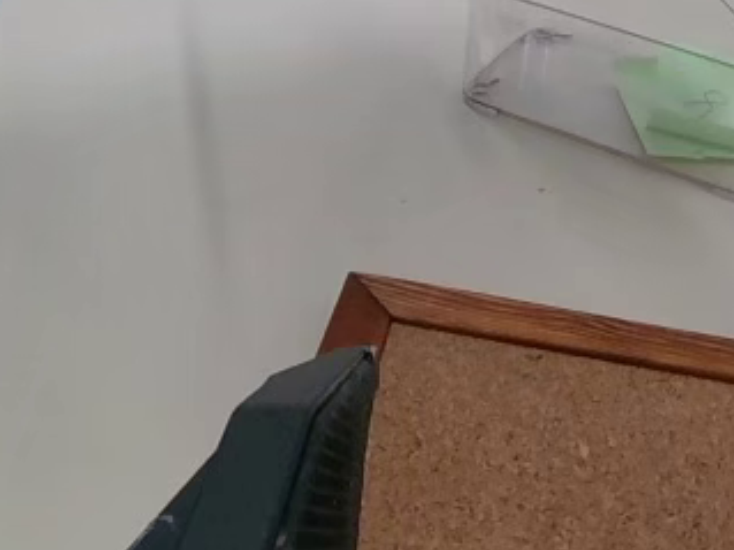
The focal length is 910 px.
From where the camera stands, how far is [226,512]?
0.069m

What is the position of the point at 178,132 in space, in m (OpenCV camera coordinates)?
(-0.076, -0.058, 0.383)

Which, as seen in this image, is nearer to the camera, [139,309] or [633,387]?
[633,387]

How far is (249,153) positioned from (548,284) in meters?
0.135

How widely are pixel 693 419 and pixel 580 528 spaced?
0.176ft

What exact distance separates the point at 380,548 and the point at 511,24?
0.249m

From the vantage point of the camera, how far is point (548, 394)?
0.263 metres

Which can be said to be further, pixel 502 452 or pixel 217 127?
pixel 217 127

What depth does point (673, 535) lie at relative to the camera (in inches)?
8.76

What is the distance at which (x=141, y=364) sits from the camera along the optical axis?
28.3cm

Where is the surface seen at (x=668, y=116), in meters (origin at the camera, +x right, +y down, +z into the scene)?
(0.129, -0.068, 0.373)

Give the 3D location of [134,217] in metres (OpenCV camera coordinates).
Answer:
(-0.082, -0.020, 0.338)

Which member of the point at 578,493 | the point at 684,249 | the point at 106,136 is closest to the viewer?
the point at 578,493

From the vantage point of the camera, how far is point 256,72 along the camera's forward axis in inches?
16.61

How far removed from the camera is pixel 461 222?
1.118 ft

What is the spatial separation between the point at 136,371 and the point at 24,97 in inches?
6.83

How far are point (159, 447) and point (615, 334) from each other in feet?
0.462

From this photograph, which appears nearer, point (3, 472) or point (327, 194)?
point (3, 472)

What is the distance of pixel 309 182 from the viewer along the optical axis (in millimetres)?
358

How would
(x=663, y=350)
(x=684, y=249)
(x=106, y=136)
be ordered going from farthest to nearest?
(x=106, y=136), (x=684, y=249), (x=663, y=350)

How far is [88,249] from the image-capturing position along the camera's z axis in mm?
324

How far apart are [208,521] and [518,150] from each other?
0.329 meters

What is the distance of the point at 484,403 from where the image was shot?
0.260 m
